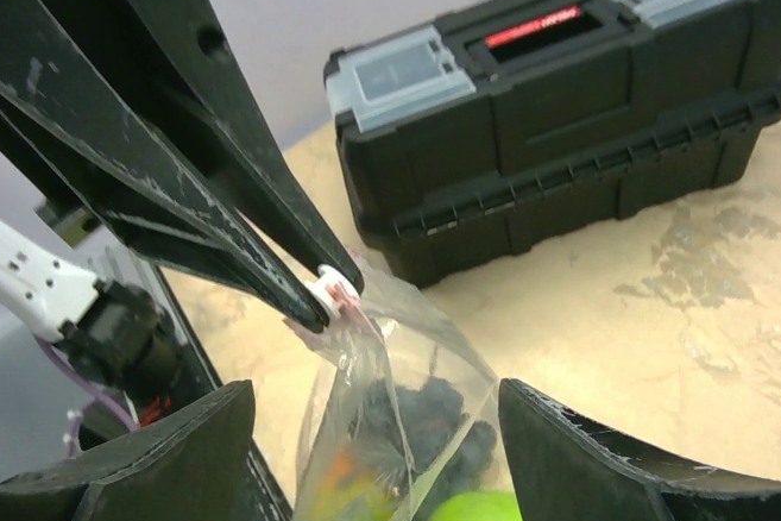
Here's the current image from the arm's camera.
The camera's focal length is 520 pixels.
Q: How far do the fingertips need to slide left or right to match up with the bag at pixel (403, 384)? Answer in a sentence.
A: In the left-right direction, the bag at pixel (403, 384) is displaced from the claw by 0.9 cm to the right.
